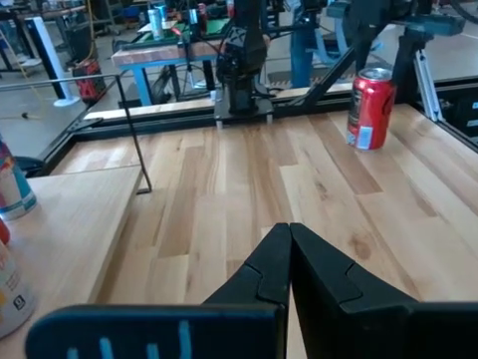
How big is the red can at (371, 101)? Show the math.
Actual span ≈ 13.0 cm
Edges: (364, 148), (377, 68)
Span in pixels = sqrt((377 - 364)^2 + (148 - 68)^2) = 81 px
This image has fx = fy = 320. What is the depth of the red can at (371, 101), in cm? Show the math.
Distance = focal length * actual span / span in pixels = 320 * 13.0 / 81 = 51.4 cm
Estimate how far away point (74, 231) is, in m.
0.36
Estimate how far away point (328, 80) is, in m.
0.67
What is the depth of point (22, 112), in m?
3.55
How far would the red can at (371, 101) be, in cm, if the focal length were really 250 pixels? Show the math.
Distance = focal length * actual span / span in pixels = 250 * 13.0 / 81 = 40.1 cm
